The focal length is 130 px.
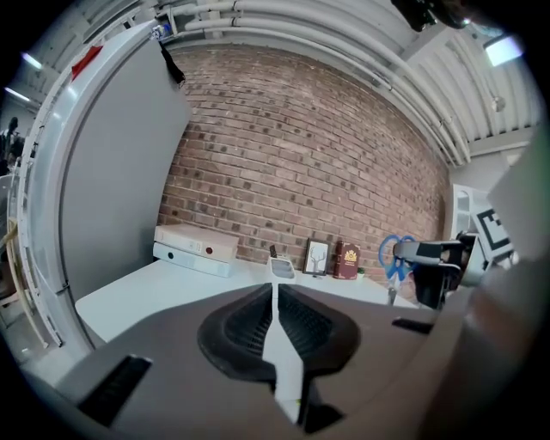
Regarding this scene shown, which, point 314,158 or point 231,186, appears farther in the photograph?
point 314,158

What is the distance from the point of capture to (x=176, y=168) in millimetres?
629

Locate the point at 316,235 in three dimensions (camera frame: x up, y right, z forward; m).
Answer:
(-0.095, 0.251, 0.756)

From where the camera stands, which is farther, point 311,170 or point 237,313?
point 311,170

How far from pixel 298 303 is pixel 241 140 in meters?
0.819

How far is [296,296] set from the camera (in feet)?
0.267

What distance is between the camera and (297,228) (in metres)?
0.737

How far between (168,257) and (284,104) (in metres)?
1.076

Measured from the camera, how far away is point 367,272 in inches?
32.71

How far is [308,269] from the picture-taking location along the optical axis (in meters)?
0.706

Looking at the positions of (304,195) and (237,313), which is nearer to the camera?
(237,313)

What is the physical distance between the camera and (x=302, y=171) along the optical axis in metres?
0.729

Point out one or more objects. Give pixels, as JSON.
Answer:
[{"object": "scissors", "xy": [395, 269]}, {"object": "container", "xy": [281, 268]}]

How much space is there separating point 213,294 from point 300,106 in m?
1.126

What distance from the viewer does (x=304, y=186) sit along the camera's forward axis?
73.3 centimetres

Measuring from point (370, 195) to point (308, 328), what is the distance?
102.7 centimetres

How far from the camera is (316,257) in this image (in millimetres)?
729

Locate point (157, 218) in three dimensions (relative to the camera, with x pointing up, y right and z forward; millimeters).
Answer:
(9, -701, 622)
